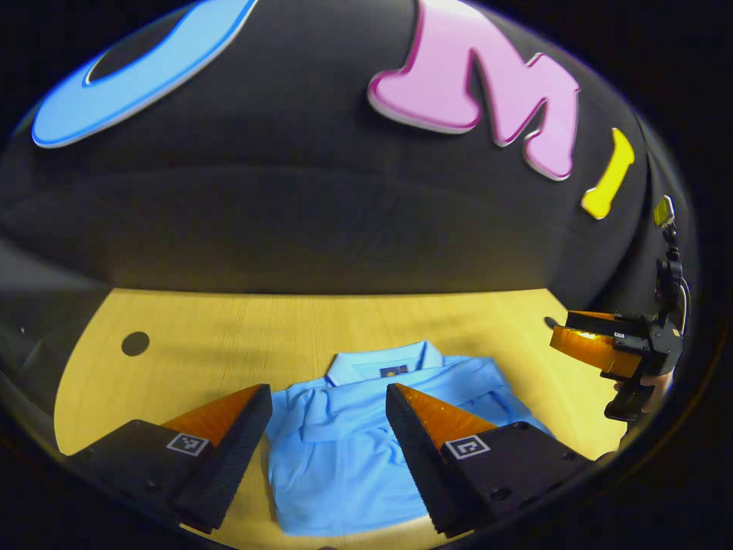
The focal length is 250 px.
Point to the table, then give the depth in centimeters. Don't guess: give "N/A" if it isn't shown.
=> (212, 336), 28.9 cm
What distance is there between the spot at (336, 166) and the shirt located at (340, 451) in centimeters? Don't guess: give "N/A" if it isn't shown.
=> approximately 31.6 cm
